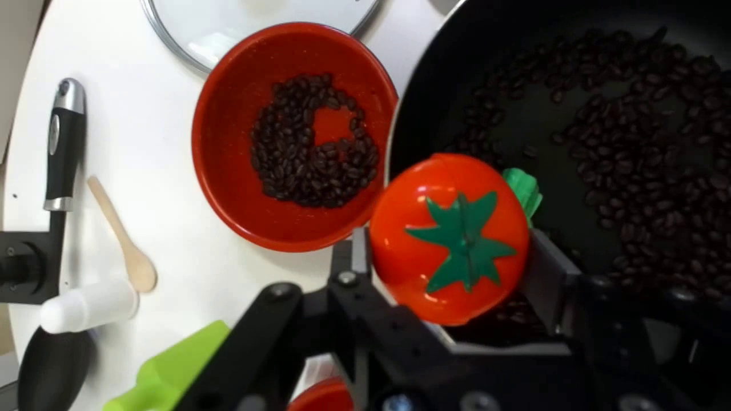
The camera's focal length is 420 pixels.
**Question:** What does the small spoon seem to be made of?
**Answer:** The small spoon seems to be made of wood.

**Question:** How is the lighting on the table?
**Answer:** Bright, with the white surface washed out.

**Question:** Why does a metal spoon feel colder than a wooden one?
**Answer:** Metal conducts heat away from your hand faster than wood does.

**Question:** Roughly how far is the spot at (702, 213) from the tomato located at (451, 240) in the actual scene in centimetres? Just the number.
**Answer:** 24.0

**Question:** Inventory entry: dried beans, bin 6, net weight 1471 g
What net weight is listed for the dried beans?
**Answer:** The listed net weight is 1471 g.

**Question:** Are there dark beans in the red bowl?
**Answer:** Yes, there are.

